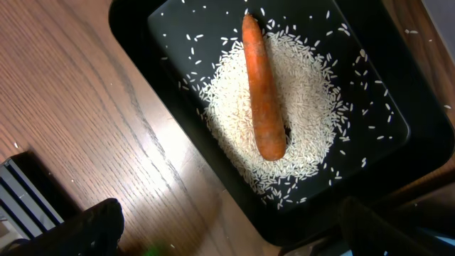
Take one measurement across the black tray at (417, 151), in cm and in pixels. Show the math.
Real size ≈ 18.7 cm
Edge pixels: (188, 134), (390, 19)
Size in pixels = √((390 − 188)² + (134 − 19)²) = 232 px
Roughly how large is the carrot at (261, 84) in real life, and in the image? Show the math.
Real size ≈ 13.1 cm
Edge pixels: (250, 15), (274, 160)
Size in pixels = √((274 − 250)² + (160 − 15)²) = 147 px
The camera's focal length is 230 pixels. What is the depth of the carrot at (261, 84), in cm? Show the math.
Depth = focal length × real size ÷ size in pixels = 230 × 13.1 ÷ 147 = 20.5 cm
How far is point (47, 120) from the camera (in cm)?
25.9
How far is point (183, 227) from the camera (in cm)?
27.1
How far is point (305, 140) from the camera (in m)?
0.233
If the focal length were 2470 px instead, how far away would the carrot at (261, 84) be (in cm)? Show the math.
Depth = focal length × real size ÷ size in pixels = 2470 × 13.1 ÷ 147 = 220.1 cm
